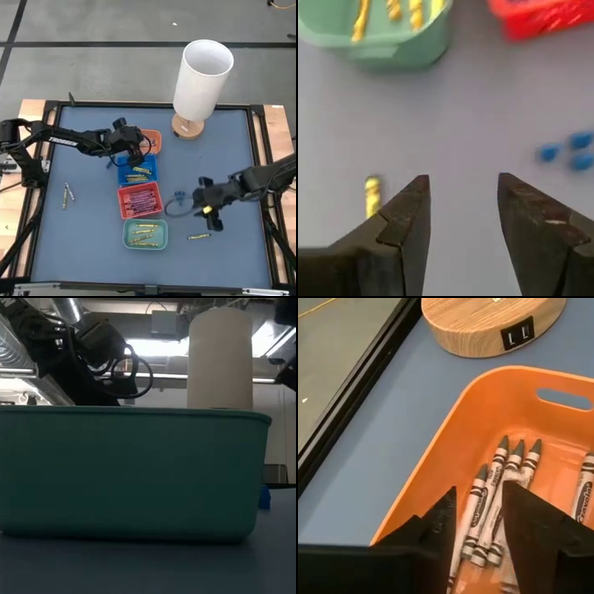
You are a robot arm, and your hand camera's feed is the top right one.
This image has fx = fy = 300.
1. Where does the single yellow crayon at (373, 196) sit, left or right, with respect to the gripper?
left
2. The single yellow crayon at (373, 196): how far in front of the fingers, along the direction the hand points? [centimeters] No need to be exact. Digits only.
9
